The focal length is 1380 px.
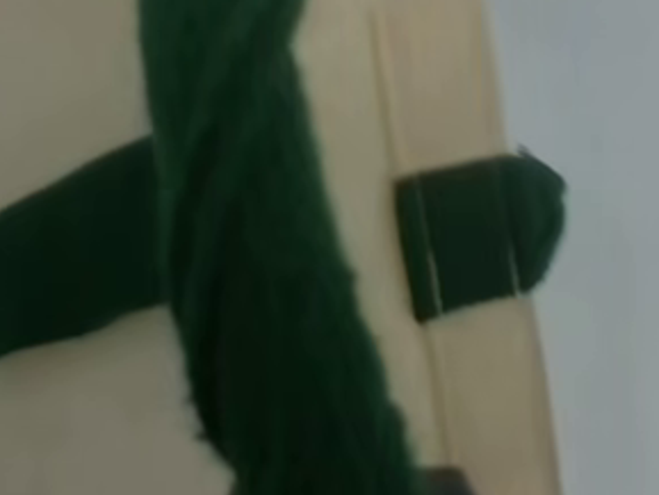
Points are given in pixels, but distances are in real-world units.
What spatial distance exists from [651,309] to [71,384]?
0.219 m

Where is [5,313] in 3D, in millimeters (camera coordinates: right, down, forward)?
(-104, 21, 444)

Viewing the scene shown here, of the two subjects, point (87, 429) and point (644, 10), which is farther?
point (644, 10)

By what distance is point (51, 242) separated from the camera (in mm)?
439

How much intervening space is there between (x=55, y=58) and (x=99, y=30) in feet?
0.057

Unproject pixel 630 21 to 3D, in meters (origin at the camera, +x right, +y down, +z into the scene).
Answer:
(0.118, -0.089, 0.546)

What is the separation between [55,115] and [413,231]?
128 mm

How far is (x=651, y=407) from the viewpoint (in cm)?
51.8

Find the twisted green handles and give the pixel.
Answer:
(265,341)

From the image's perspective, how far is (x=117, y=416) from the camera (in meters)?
0.442

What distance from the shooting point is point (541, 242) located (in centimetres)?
51.1

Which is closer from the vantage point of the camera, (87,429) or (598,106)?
(87,429)

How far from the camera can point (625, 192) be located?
533mm

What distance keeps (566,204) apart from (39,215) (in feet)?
0.665

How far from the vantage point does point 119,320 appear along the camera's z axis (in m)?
0.443

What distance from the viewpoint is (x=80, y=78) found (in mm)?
457

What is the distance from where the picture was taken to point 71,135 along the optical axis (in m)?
0.455
